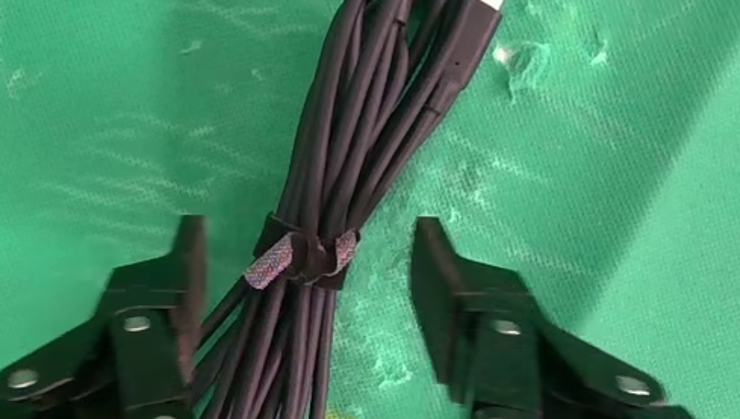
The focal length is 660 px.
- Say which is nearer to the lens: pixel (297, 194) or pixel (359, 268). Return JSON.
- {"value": "pixel (297, 194)"}
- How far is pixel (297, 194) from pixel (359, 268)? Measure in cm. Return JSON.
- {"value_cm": 4.1}
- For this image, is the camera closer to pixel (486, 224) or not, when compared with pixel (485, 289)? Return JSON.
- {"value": false}
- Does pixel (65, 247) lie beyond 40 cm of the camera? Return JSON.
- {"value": false}
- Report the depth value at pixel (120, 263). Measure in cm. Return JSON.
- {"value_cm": 18.0}
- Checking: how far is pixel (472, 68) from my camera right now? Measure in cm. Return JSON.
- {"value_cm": 17.6}
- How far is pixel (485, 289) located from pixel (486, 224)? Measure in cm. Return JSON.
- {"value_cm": 6.2}
